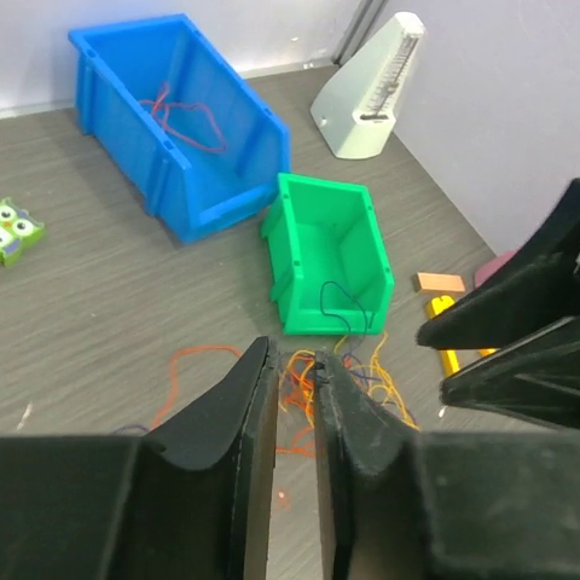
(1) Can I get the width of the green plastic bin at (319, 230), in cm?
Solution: It's about 13 cm across.
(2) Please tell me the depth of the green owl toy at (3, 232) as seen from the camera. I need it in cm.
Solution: Roughly 50 cm from the viewpoint.
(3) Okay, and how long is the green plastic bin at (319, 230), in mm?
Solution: It comes to about 188 mm.
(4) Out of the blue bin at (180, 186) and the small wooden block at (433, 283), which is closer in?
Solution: The blue bin is closer.
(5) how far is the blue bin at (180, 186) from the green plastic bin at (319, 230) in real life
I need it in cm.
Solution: approx 22 cm
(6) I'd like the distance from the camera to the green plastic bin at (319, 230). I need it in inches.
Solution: 27 in.
